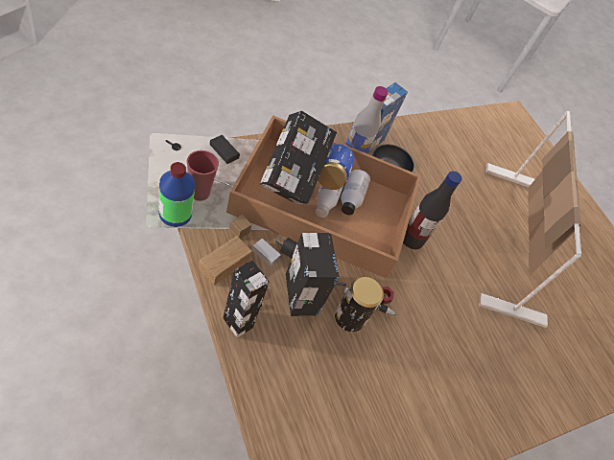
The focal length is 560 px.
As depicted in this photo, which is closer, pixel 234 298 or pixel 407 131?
pixel 234 298

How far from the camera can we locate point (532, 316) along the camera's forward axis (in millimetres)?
1256

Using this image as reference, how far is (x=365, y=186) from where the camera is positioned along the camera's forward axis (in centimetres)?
131.2

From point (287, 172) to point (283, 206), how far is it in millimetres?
132

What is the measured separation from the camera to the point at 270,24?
2635 mm

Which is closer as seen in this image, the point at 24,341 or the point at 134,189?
the point at 24,341

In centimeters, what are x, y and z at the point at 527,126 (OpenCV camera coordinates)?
(64.5, -30.2, 165.1)

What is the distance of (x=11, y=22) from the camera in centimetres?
222.0

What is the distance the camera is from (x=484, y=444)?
3.535ft

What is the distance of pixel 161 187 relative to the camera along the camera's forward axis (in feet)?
3.637

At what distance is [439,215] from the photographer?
3.911 ft

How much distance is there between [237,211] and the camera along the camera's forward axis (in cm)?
122.5

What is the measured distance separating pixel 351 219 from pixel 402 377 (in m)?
0.377

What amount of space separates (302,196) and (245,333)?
1.007 feet

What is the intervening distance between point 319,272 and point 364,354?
0.222 m

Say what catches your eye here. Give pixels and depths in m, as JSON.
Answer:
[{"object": "cube", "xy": [240, 226], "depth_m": 1.190}, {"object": "block", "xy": [266, 252], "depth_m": 1.185}, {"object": "bottle", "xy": [367, 123], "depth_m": 1.280}, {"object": "box", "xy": [311, 274], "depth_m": 1.011}]

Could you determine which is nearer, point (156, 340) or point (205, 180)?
point (205, 180)

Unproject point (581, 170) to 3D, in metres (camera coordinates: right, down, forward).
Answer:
(1.245, -0.272, 2.552)
